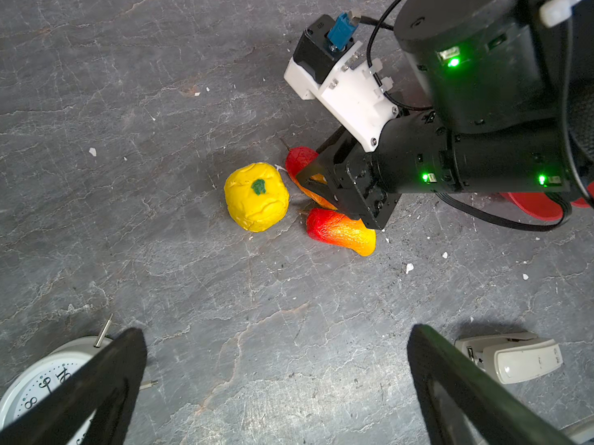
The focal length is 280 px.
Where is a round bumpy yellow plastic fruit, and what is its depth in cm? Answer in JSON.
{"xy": [255, 192], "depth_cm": 25.2}
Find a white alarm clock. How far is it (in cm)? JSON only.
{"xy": [55, 367], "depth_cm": 21.2}
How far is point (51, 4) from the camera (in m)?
0.328
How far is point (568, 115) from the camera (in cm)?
12.0
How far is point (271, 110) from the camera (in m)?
0.346
